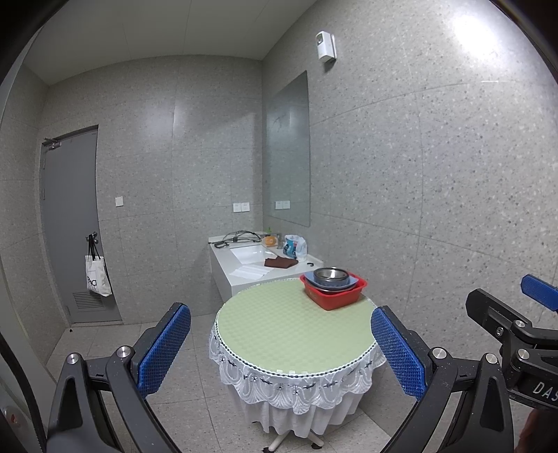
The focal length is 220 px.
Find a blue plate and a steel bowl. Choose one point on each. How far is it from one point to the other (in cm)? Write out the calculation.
Blue plate: at (309, 276), depth: about 82.6 cm
Steel bowl: at (332, 277), depth: about 76.9 cm
Gap in the image plane: about 7.8 cm
Depth gap = 82.6 - 76.9 = 5.7 cm
Straight-line distance = sqrt(gap in the image plane^2 + depth gap^2) = sqrt(7.8^2 + 5.7^2) = 9.7 cm
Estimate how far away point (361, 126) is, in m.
0.889
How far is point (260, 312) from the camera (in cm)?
75.8
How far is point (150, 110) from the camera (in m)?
1.529
